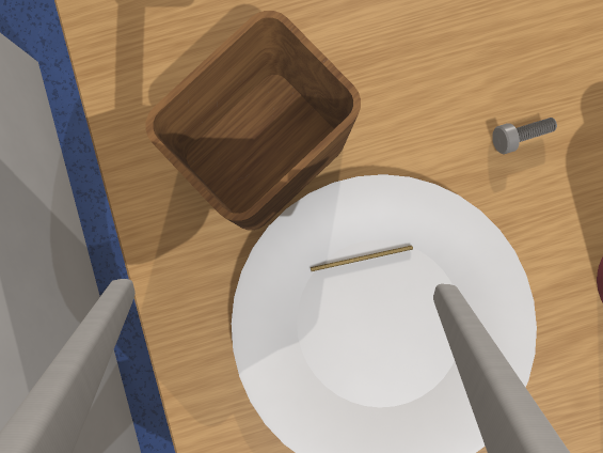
Are the camera and the spot at column 304, row 308 more than 100mm apart? Write 1 for yes and 0 for no. Answer: 1
As seen in the photo, which lies farther from the camera: the plate @ column 375, row 326 or the spot at column 136, row 329? Tell me briefly. Answer: The spot at column 136, row 329 is farther.
Give the 3D distance separating the bin @ column 256, row 120 and the plate @ column 375, row 326. Answer in mm. Tell me briefly. Answer: Around 159mm.
